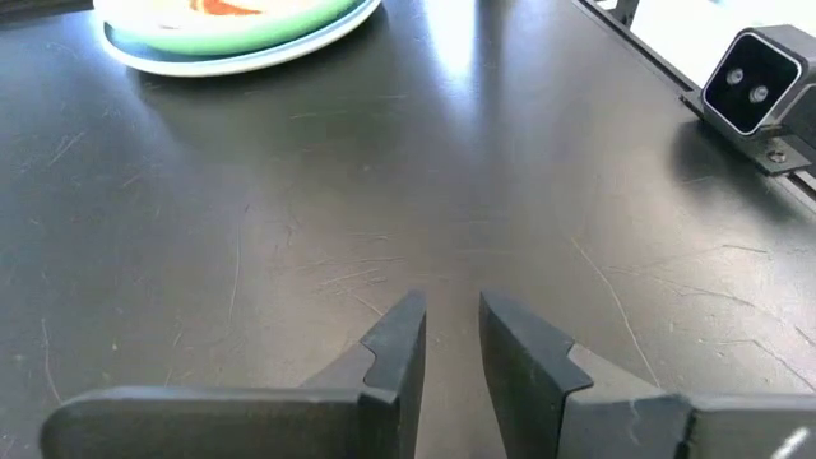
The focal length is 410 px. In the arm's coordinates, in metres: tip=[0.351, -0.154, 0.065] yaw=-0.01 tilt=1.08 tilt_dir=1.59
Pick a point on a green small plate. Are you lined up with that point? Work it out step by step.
Green small plate: pixel (213, 36)
Going straight down, the gripper lands at: (448, 408)
Gap right in the image ≈ -0.162 m
Gap up in the image ≈ 0.261 m
Image right, in the arm's axes = (cos(yaw), sin(yaw)) = (cos(-0.01), sin(-0.01)) = (1.000, -0.010)
Image up, in the arm's axes = (-sin(yaw), cos(yaw)) = (0.010, 1.000)
Move = gap right × image right + gap up × image up = -0.162 × (1.000, -0.010) + 0.261 × (0.010, 1.000) = (-0.159, 0.263) m
Goal = tip + move = (0.351, -0.154) + (-0.159, 0.263) = (0.192, 0.109) m
Distance to move = √((-0.159)² + 0.263²) = 0.307 m
Lined up (within 0.02 m)? 0.307 ≥ 0.02, so no
